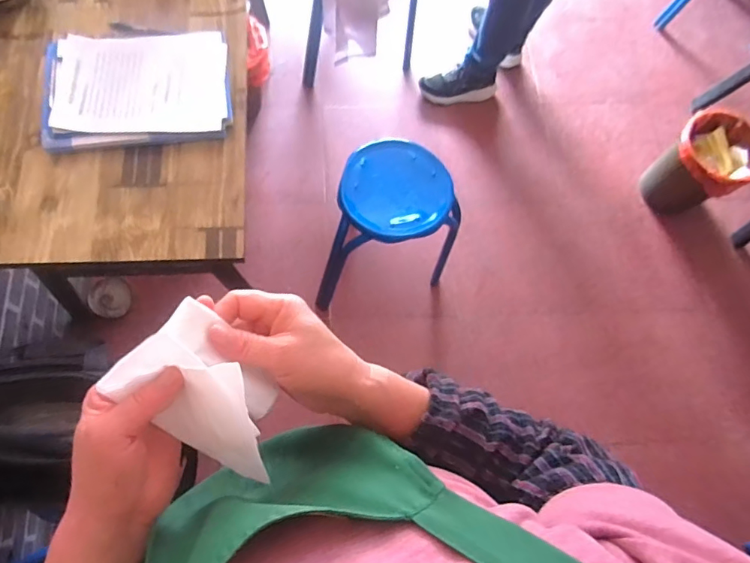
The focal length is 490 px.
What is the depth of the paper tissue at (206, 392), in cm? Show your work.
Edge pixels: (98, 380), (270, 481)
Actual size ~ 13.4 cm
Size in pixels = sqrt((270 - 98)**2 + (481 - 380)**2) = 199 px
Depth = focal length * actual size / size in pixels = 490 * 13.4 / 199 = 33.0 cm
